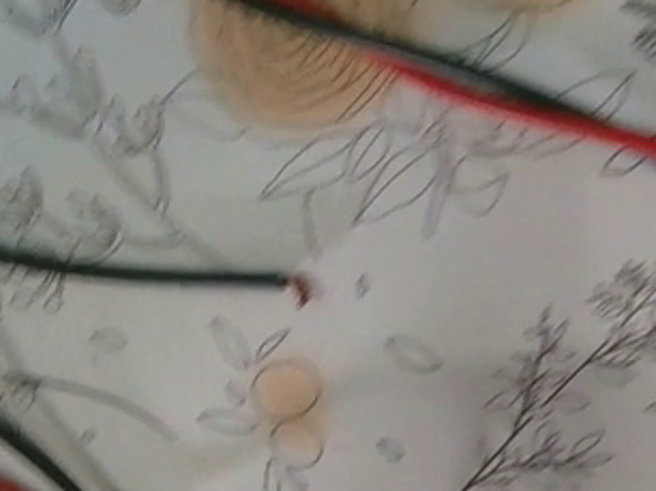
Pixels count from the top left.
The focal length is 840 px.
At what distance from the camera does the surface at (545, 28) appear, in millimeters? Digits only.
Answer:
137
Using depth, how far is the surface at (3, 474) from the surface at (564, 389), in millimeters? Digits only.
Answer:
111
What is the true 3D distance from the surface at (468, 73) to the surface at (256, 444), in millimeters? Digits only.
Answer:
76
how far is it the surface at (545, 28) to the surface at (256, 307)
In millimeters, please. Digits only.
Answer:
68
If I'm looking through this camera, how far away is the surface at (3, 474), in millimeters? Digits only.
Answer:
166
